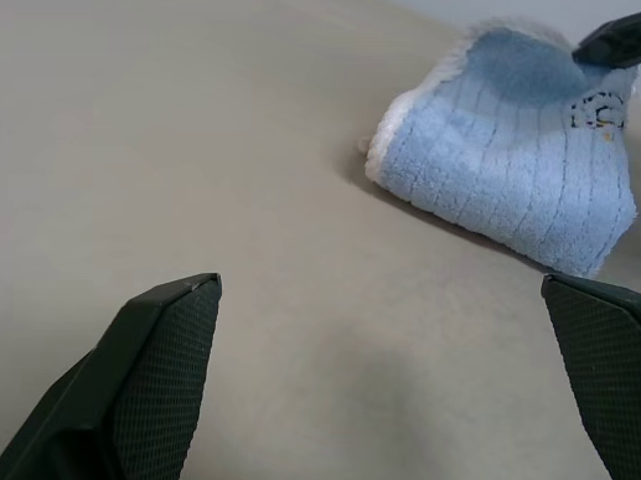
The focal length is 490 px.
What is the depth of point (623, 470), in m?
0.07
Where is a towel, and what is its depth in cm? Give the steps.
Location: (517, 160)
Edge pixels: (415, 86), (629, 184)
Size in pixels = √((629 - 415)² + (184 - 86)²) = 235 px
True size ≈ 10.5 cm
Distance from the camera = focal length · true size / size in pixels = 490 · 10.5 / 235 = 21.9 cm
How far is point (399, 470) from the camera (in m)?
0.13
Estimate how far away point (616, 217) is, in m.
0.20
